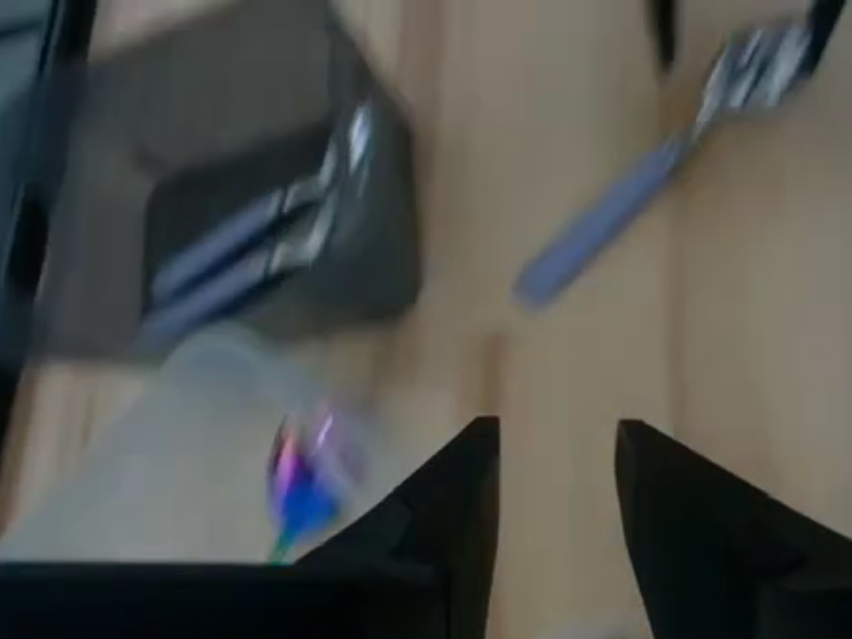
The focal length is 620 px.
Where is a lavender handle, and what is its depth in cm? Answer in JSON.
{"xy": [602, 224], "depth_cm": 26.3}
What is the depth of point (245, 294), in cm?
31.5
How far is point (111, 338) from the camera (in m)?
0.324
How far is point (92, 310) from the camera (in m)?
0.322
